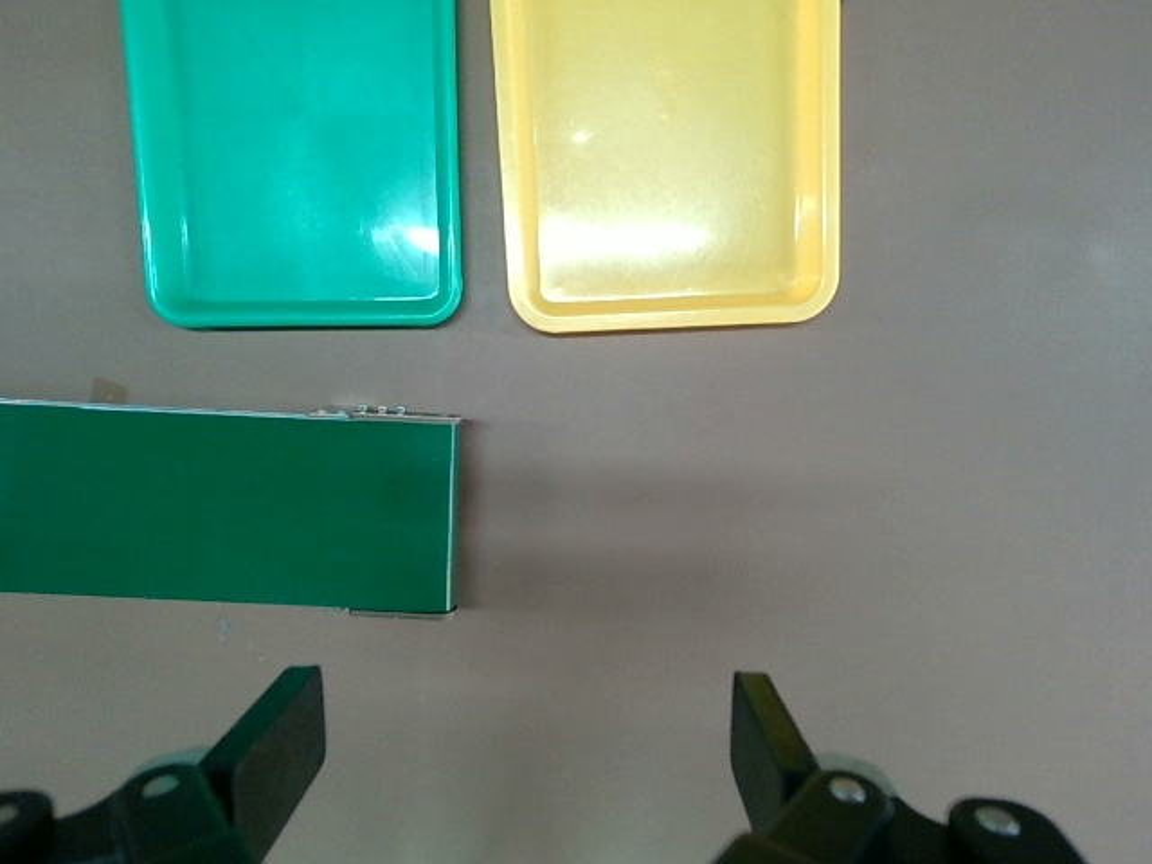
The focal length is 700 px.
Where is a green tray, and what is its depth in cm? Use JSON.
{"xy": [294, 121], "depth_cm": 55.9}
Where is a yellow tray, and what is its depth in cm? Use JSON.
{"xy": [670, 126], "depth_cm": 56.1}
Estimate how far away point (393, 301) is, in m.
0.576
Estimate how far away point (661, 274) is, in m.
0.579
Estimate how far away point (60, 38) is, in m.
0.548
